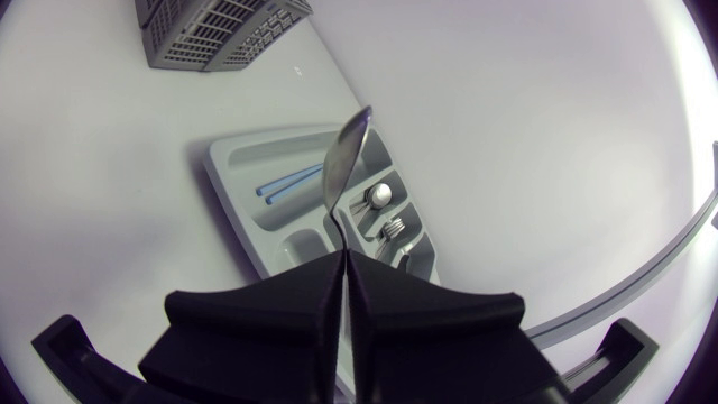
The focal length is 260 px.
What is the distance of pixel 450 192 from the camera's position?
66.2 centimetres

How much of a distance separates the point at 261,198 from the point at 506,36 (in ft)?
2.290

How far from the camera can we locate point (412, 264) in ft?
1.507

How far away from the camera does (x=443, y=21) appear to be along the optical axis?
21.32 inches

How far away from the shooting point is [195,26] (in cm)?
15.3

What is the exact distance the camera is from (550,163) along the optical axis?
1.753 ft

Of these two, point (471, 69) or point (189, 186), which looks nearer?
point (189, 186)

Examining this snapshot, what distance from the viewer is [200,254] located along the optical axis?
0.159 metres

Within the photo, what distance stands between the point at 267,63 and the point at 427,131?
17.67 inches

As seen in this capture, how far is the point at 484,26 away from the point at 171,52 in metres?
0.694

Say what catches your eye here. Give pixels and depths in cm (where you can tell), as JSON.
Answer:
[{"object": "drawer organizer", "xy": [230, 193], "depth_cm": 16.8}, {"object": "spoon", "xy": [343, 168]}]

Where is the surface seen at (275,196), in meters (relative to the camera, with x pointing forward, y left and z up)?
(0.245, 0.072, -0.008)

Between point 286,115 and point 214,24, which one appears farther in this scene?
point 286,115

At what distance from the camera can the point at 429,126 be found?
25.12 inches

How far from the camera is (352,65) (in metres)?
0.663

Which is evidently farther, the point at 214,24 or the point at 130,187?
the point at 214,24

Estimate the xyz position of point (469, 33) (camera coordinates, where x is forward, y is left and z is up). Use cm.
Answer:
(52.6, -31.9, 41.2)

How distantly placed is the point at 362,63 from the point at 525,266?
0.777 metres
